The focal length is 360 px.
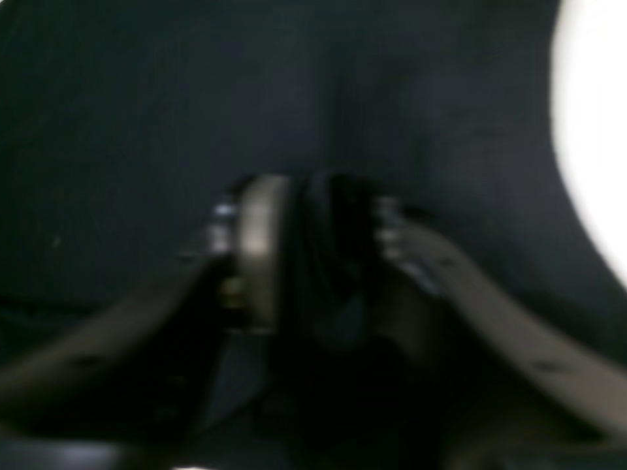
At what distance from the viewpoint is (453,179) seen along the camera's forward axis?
129 mm

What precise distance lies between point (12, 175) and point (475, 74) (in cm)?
30.7

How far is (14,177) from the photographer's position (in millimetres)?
258

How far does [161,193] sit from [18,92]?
0.17m

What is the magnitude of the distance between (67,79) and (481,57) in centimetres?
26.0

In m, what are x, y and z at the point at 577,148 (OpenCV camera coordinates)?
(0.093, -0.030, 0.125)

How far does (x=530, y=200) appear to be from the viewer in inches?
4.64

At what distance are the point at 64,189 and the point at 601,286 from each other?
29.6 cm

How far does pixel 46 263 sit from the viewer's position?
22.6cm

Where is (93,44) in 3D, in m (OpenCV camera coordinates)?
(-0.144, -0.124, 0.233)

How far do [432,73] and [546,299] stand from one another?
0.09 m

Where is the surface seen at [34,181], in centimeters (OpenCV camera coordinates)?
(-19.6, -3.7, 25.1)

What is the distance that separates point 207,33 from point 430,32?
4.75 inches

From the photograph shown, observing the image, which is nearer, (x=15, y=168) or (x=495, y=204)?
(x=495, y=204)

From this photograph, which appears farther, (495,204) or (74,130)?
(74,130)

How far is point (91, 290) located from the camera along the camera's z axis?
0.21m

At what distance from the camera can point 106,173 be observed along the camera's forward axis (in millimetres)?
226

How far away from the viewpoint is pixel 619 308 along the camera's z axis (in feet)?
0.39

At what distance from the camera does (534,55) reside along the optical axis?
0.427ft

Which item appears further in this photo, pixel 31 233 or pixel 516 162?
pixel 31 233

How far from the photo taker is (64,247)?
22.2 cm
